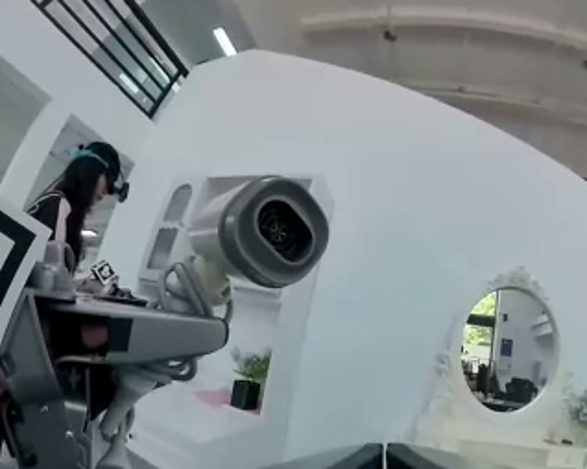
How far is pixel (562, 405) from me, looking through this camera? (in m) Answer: 0.647 metres, roughly.
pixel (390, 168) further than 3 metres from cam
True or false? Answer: false
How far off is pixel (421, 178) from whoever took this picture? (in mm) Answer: Pixel (421, 178) sits about 1430 millimetres away.
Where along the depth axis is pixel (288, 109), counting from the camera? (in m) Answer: It's about 2.094 metres away.
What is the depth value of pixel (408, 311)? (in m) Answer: 1.148 metres.
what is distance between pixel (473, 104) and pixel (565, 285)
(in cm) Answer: That's roughly 517.3 centimetres.
